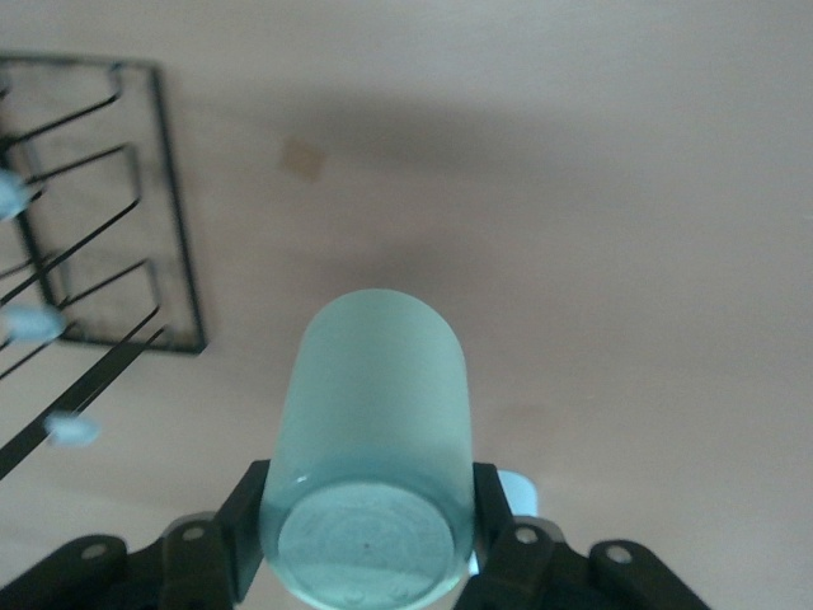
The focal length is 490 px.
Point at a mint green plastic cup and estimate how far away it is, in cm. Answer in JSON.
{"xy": [369, 505], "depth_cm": 12.3}
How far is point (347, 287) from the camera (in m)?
0.391
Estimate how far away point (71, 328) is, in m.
0.428
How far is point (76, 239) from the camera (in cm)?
38.8
